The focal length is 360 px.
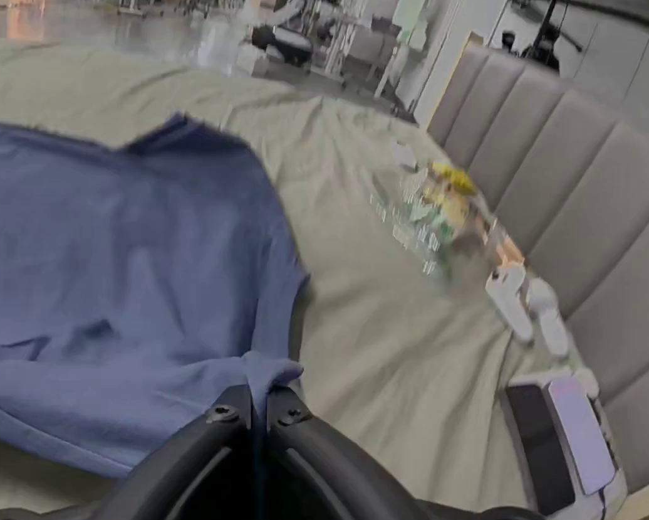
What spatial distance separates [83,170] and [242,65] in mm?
2995

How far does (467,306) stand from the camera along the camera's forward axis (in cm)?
47.2

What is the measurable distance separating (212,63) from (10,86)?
2746 mm

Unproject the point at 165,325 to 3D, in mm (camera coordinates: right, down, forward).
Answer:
(-131, 56, 273)

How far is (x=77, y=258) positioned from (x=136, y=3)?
18.720 ft

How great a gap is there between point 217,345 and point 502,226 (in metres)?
0.67

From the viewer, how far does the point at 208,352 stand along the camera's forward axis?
269 millimetres

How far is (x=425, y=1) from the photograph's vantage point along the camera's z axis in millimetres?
3024

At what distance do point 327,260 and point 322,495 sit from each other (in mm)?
368

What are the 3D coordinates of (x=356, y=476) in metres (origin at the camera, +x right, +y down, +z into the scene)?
(0.008, 0.045, 0.066)

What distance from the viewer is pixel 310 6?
10.791ft

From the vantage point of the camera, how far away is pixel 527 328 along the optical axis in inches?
18.05

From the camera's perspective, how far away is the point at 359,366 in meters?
0.33

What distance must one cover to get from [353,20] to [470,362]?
4.00m

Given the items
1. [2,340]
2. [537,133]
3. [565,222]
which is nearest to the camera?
[2,340]

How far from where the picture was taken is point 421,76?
3.31 meters

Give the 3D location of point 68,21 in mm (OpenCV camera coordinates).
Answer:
(-3090, -3023, 2954)

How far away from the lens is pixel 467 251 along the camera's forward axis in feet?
1.91

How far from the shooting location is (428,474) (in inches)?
10.52

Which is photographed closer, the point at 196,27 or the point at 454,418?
the point at 454,418

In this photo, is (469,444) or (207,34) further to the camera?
(207,34)

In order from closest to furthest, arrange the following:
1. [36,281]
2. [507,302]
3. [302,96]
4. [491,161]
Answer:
[36,281]
[507,302]
[491,161]
[302,96]

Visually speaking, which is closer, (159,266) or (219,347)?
(219,347)
